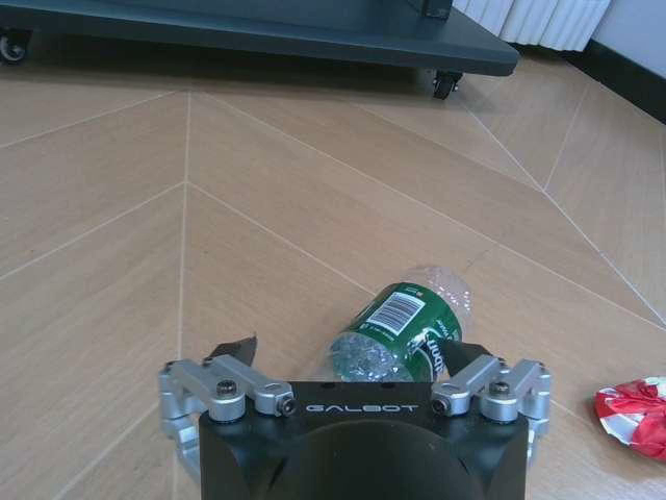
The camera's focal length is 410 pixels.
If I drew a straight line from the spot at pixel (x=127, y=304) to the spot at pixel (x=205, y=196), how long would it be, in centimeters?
12.8 cm
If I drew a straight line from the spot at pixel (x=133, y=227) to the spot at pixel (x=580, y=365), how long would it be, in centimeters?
35.0 cm
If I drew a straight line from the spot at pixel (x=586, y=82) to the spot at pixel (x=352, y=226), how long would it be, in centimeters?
74.9 cm
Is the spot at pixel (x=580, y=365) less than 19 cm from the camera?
no
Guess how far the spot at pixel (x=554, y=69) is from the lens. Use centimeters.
83.7 cm
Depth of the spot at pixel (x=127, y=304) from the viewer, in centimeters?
25.9 cm
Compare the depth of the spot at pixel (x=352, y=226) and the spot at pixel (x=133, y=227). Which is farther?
the spot at pixel (x=352, y=226)
